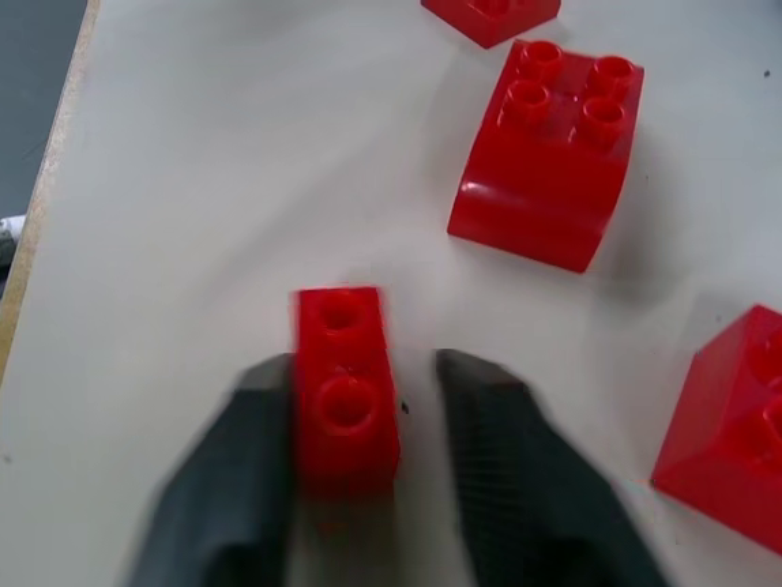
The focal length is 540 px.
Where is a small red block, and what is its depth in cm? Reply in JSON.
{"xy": [546, 164], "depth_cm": 11.0}
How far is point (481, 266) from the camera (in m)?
0.122
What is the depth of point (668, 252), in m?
0.122
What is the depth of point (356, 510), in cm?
9.4
